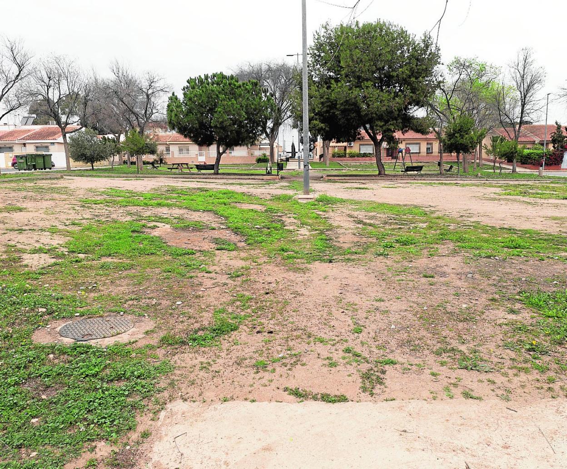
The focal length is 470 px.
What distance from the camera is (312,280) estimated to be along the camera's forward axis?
21.8ft

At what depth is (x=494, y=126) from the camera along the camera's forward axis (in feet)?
194

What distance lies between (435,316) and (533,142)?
68.6 meters

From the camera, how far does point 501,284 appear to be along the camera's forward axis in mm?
6199

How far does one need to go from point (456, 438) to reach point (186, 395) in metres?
1.94

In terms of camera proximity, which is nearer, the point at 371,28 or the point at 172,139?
the point at 371,28

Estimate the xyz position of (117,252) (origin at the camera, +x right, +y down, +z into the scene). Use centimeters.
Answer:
(-285, 31, 804)

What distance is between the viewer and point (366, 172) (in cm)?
4312

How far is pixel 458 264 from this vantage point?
24.1ft

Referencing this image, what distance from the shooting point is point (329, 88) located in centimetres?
3127

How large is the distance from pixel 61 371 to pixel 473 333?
3787 millimetres

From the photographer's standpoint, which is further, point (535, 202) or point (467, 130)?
point (467, 130)

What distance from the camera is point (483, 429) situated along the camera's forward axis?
3.11 m

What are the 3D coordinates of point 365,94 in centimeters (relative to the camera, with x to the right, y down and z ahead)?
(510, -873, 2930)

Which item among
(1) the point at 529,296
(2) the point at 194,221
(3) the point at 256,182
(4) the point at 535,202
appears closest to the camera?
(1) the point at 529,296

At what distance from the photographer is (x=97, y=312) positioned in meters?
5.24

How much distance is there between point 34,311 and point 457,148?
33.8 meters

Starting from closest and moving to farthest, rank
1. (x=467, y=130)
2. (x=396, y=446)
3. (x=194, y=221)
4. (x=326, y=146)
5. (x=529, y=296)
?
(x=396, y=446) → (x=529, y=296) → (x=194, y=221) → (x=467, y=130) → (x=326, y=146)

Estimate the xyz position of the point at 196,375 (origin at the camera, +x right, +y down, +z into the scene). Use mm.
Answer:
(-719, 1168, 3891)

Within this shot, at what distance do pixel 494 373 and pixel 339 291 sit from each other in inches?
98.5

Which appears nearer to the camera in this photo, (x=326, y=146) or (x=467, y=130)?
(x=467, y=130)

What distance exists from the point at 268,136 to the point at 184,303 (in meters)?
37.8

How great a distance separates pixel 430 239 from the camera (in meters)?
9.36
